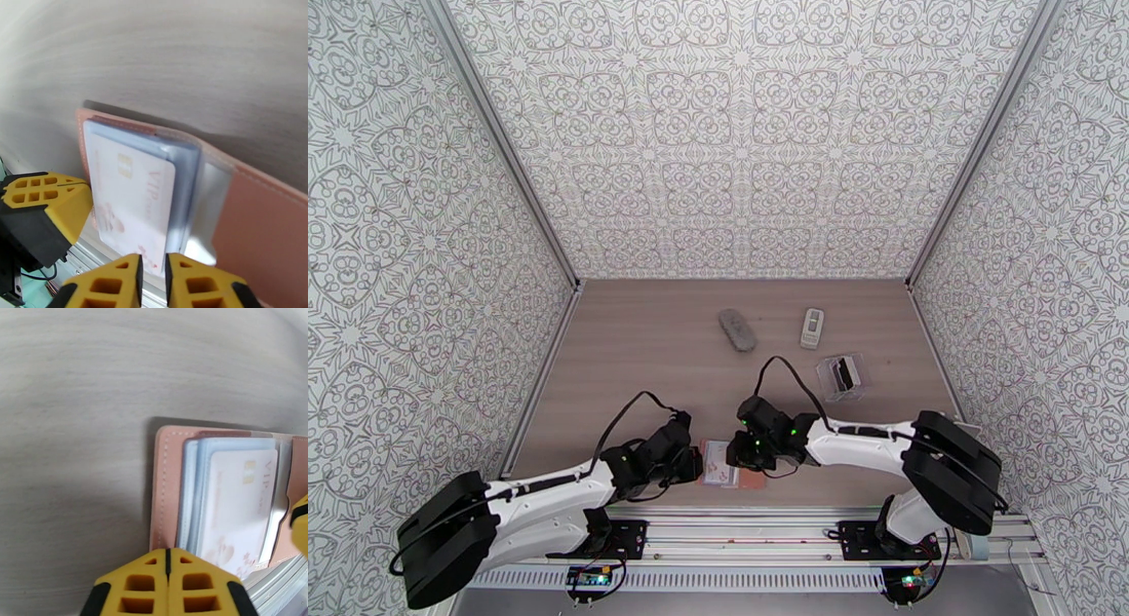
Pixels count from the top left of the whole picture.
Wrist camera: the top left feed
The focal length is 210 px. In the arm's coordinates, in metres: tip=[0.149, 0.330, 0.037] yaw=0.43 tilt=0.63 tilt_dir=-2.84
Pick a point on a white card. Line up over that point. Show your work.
White card: pixel (133, 203)
Going straight down, the gripper lands at: (184, 239)
Error right in the picture: about -0.029 m
Error up in the picture: about 0.014 m
Picture right, in the arm's axes = (cos(yaw), sin(yaw)) = (cos(0.43), sin(0.43)) = (0.909, 0.417)
Picture up, in the arm's axes = (-sin(yaw), cos(yaw)) = (-0.417, 0.909)
Move = error right * picture right + error up * picture up = -0.029 * (0.909, 0.417) + 0.014 * (-0.417, 0.909) = (-0.032, 0.001) m
New position = tip + move = (0.149, 0.330) + (-0.032, 0.001) = (0.117, 0.331) m
Distance to move = sqrt((-0.032)^2 + 0.001^2) = 0.032 m
Lined up before the move (within 0.02 m)? 0.032 >= 0.02, so no
